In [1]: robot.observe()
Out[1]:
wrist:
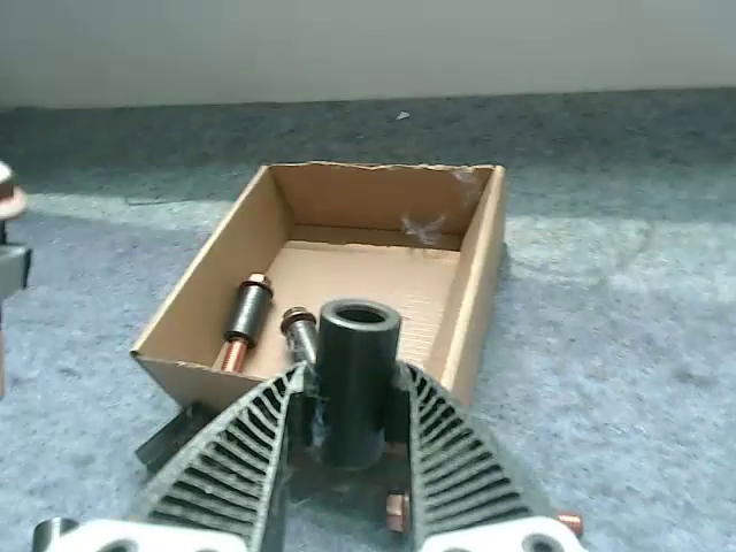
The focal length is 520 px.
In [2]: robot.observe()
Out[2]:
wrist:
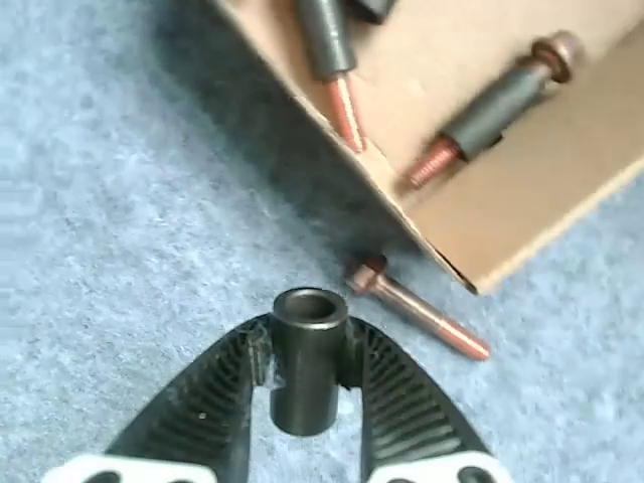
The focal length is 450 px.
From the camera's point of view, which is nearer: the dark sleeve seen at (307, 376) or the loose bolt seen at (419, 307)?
The dark sleeve
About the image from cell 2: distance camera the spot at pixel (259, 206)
Approx. 18.3 centimetres
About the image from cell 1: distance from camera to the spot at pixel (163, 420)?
Approx. 27.0 centimetres
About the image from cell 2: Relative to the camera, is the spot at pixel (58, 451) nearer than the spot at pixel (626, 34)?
Nope
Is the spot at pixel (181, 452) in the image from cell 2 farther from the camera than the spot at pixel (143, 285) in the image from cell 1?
Nope
